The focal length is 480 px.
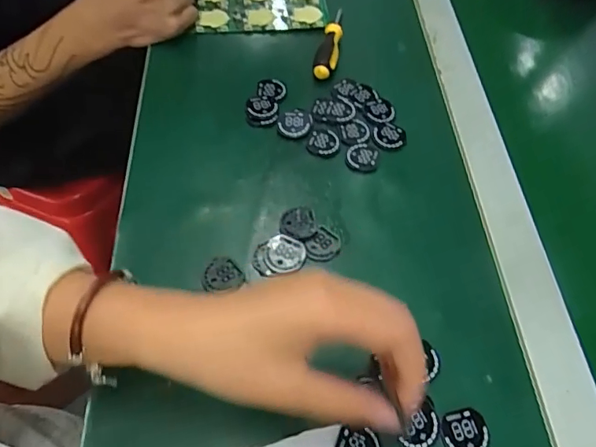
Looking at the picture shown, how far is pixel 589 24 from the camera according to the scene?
2.095 ft

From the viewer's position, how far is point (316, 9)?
1.712ft

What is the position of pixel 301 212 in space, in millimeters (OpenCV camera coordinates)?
(3, -9, 393)

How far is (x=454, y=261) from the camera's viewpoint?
37.8 centimetres

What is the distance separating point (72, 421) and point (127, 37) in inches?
14.73

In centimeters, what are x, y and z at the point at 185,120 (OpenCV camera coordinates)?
(-10.6, -9.8, 44.9)

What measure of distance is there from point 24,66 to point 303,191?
33.3 cm

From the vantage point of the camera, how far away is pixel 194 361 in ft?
0.740

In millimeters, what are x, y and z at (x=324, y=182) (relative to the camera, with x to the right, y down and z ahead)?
(23, -36, 410)

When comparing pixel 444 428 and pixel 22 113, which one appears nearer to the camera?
pixel 444 428

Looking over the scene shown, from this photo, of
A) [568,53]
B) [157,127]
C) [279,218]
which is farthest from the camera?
[568,53]

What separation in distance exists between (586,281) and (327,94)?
0.567m

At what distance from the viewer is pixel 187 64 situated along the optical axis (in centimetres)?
49.7

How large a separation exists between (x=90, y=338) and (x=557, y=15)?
0.673 m

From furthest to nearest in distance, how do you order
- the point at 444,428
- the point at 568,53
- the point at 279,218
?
the point at 568,53, the point at 279,218, the point at 444,428

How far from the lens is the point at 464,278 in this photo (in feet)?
1.218

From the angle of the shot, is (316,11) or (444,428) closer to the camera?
(444,428)

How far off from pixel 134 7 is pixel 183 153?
0.571 feet

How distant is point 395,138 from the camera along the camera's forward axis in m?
0.438

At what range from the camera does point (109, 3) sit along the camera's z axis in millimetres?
474

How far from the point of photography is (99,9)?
47.8 cm

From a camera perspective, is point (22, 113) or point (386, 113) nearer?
point (386, 113)

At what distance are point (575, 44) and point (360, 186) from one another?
0.474m
